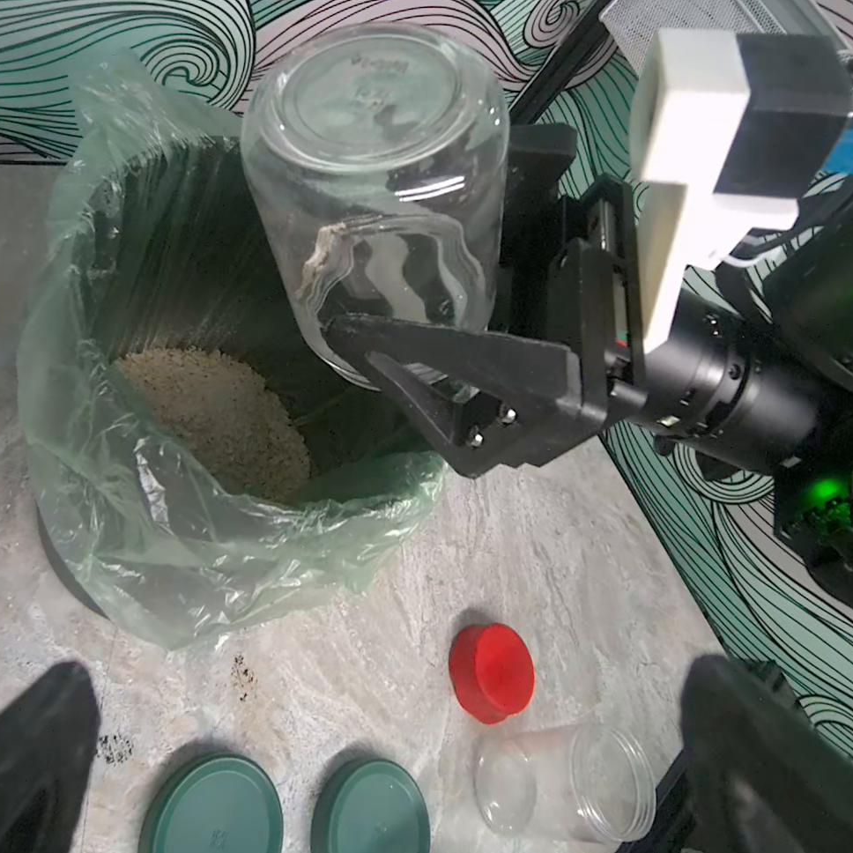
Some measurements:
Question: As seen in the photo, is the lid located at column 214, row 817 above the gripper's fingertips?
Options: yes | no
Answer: no

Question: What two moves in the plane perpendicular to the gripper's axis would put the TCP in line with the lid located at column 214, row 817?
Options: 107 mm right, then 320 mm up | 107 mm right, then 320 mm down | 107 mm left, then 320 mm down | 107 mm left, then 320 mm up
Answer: 107 mm left, then 320 mm down

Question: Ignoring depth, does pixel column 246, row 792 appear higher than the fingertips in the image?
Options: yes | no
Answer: no

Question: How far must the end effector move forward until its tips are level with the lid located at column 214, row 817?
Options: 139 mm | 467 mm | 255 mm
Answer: 139 mm

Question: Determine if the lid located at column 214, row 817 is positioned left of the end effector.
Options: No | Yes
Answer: Yes

